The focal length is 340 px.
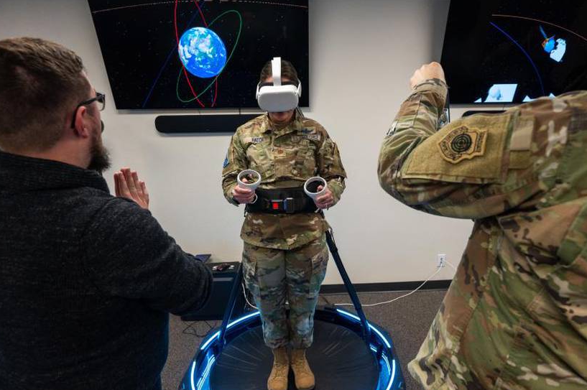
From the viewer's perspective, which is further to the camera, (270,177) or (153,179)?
(153,179)

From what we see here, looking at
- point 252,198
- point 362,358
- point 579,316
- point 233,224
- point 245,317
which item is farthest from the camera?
point 233,224

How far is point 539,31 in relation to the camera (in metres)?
2.38

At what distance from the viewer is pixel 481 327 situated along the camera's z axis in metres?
0.72

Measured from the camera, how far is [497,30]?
7.77 feet

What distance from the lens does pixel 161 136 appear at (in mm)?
2781

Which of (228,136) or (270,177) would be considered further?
(228,136)

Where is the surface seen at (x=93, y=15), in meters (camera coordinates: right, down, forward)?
(-1.32, -1.19, 2.40)

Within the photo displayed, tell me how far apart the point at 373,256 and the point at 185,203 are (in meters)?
1.72

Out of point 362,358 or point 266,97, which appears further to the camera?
point 362,358

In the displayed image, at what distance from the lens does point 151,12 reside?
2396 mm

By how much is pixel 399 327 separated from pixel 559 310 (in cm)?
224

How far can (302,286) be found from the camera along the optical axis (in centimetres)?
186

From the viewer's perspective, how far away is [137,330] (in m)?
0.88

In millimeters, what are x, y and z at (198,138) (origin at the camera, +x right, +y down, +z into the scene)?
(-748, -442, 2792)

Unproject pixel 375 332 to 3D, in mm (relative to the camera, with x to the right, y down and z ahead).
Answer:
(545, 909, 2192)

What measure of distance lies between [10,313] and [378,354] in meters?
1.90

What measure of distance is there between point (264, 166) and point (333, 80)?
47.9 inches

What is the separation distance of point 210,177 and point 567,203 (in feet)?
8.49

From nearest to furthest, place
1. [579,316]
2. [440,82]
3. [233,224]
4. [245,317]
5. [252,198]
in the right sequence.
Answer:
[579,316] → [440,82] → [252,198] → [245,317] → [233,224]

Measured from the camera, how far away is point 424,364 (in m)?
0.87

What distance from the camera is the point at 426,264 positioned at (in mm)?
3113

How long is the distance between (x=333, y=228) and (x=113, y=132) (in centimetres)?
192
